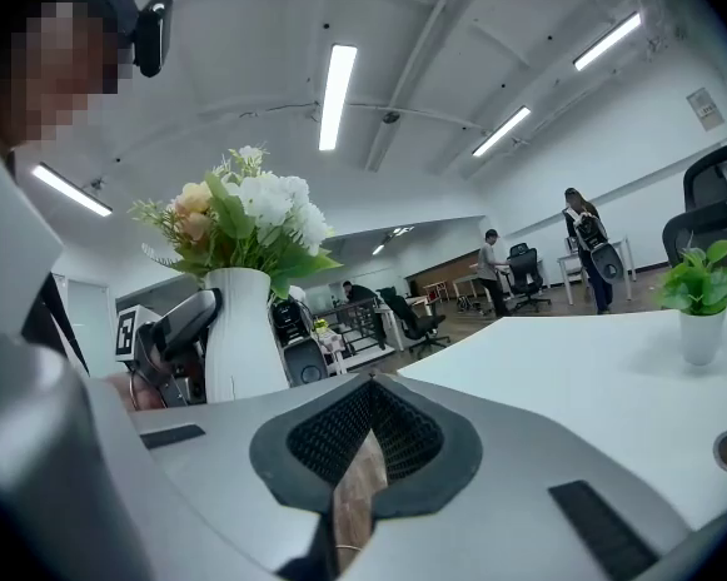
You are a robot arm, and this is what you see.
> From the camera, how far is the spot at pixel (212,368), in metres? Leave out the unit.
0.156
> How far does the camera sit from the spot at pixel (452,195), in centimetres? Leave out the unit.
342.4
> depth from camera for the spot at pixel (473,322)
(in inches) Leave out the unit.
121.7
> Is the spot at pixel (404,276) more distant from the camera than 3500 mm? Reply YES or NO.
YES
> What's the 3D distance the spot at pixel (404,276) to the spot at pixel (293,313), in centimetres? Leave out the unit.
393.3
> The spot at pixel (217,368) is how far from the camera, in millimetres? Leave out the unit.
156
